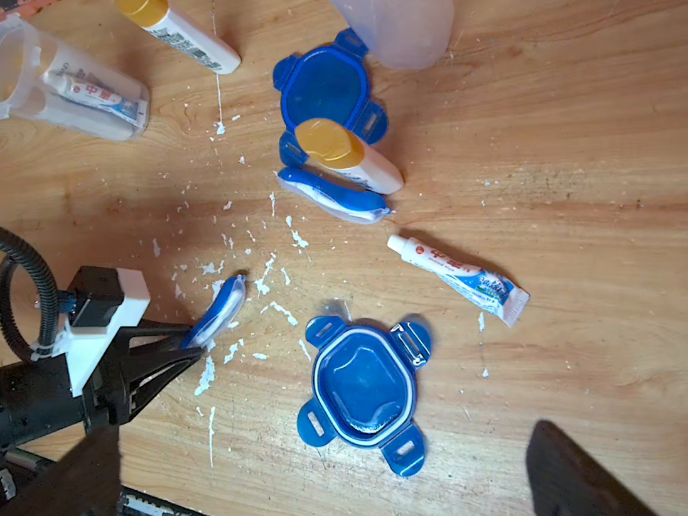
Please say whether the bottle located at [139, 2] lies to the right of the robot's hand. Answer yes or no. No.
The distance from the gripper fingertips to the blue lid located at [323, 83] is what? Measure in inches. Approx. 12.8 in.
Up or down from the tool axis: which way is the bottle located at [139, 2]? Up.
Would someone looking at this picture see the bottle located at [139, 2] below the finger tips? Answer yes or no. No.
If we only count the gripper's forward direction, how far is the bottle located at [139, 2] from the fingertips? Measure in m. Approx. 0.302 m.
